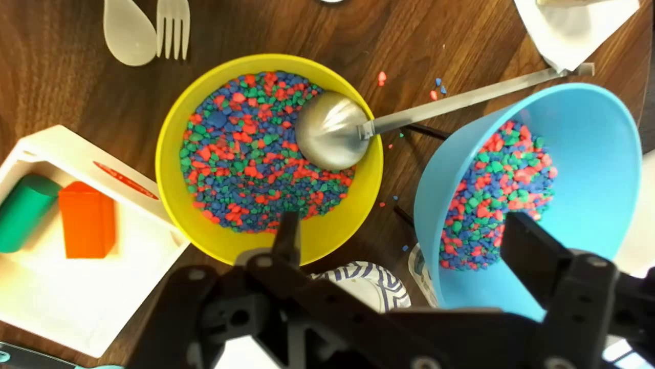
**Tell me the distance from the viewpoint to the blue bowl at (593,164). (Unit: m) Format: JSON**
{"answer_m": 0.272}

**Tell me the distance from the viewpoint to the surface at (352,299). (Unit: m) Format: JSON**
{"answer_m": 0.091}

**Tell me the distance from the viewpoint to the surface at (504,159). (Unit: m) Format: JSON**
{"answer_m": 0.274}

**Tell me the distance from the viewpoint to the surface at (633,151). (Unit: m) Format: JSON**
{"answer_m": 0.249}

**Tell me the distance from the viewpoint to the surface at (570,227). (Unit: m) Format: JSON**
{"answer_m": 0.297}

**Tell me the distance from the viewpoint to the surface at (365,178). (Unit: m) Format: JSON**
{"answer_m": 0.327}

